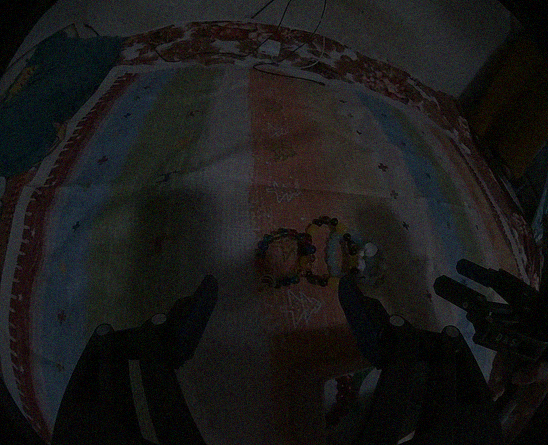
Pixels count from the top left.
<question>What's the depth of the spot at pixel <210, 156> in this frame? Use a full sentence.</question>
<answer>The camera is separated from the spot at pixel <210, 156> by 10 inches.</answer>
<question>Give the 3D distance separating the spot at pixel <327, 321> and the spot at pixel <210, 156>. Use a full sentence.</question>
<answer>The 3D distance between the spot at pixel <327, 321> and the spot at pixel <210, 156> comes to 10 inches.</answer>
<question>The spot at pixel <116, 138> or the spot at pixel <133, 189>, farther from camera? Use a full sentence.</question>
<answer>Between the spot at pixel <116, 138> and the spot at pixel <133, 189>, the greater distance from the camera belongs to the spot at pixel <116, 138>.</answer>
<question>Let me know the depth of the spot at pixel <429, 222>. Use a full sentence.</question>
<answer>The spot at pixel <429, 222> appears at a camera distance of 12 inches.</answer>
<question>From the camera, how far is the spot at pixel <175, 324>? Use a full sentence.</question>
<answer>From where the picture was taken, the spot at pixel <175, 324> is about 3 inches away.</answer>
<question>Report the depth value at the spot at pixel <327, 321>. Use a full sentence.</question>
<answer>From where the picture was taken, the spot at pixel <327, 321> is about 8 inches away.</answer>
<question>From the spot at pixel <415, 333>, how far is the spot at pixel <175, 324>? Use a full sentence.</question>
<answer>Taking depth into account, the spot at pixel <415, 333> and the spot at pixel <175, 324> are 4 inches apart.</answer>
